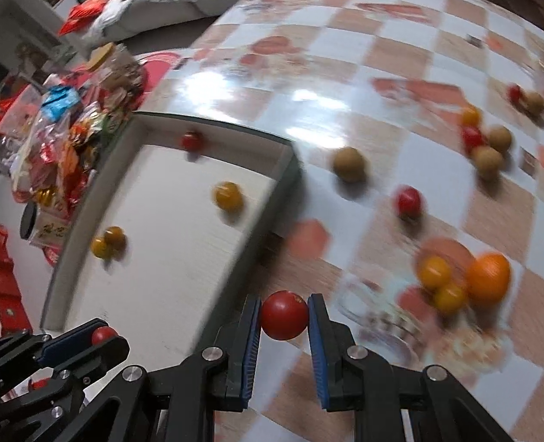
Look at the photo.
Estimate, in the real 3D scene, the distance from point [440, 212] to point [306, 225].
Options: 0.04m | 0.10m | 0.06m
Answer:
0.10m
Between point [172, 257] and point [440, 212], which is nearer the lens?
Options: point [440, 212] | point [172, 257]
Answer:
point [440, 212]
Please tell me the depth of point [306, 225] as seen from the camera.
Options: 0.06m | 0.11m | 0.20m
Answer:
0.20m
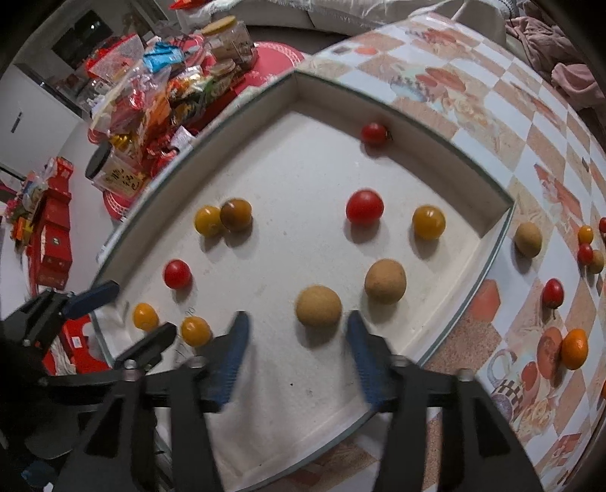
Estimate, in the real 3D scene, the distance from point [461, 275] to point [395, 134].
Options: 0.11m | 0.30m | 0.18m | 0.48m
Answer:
0.11m
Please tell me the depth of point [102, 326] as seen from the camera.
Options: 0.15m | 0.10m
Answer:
0.15m
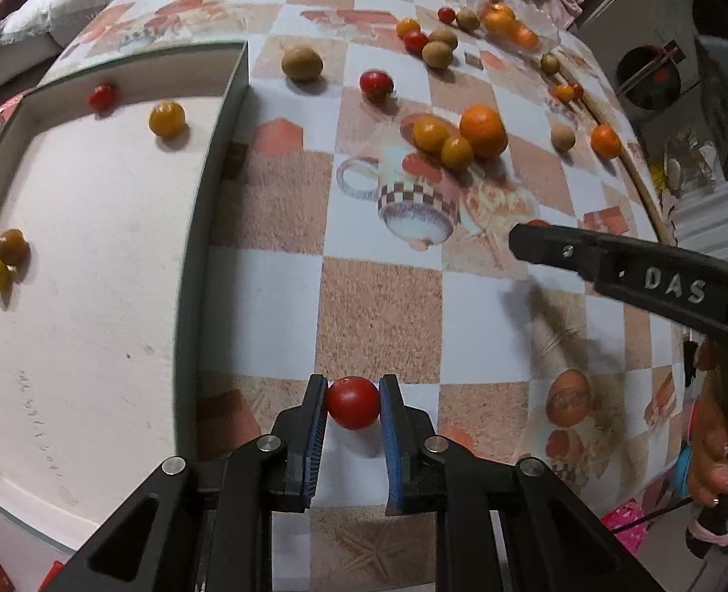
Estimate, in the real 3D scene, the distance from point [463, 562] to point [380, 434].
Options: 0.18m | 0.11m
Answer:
0.11m
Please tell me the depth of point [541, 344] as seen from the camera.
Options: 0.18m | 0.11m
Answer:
0.18m
